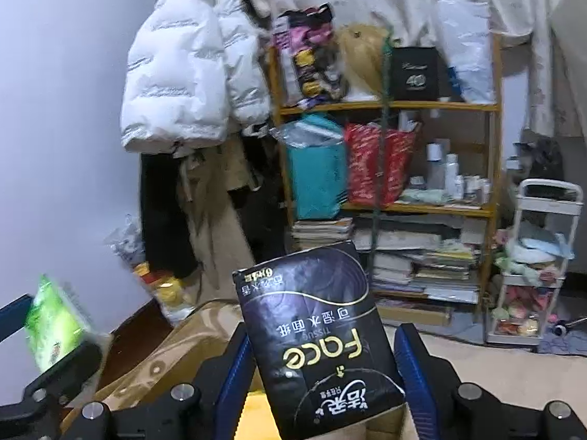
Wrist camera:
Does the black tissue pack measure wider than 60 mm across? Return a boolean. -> false
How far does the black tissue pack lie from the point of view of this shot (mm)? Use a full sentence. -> From the viewpoint of this photo, the black tissue pack is 101 mm away.
